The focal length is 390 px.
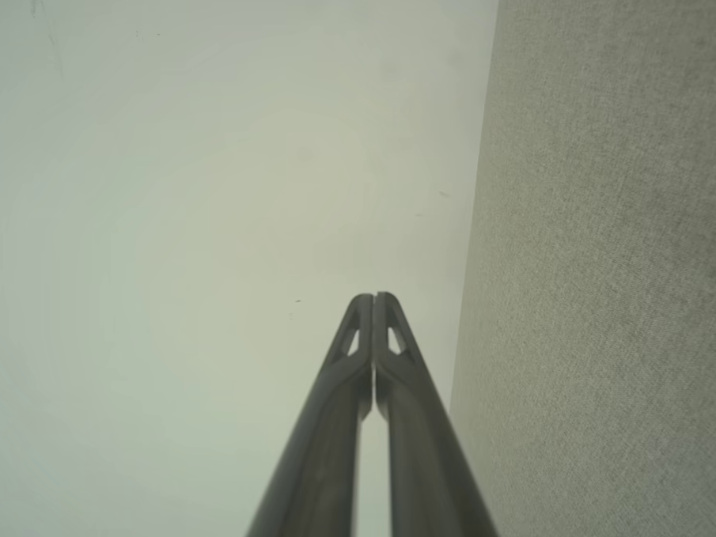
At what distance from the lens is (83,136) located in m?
0.39

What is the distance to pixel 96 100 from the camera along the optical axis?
38.4 centimetres

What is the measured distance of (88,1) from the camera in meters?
0.36

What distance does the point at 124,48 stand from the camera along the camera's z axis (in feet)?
1.22

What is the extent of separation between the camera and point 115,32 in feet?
1.22
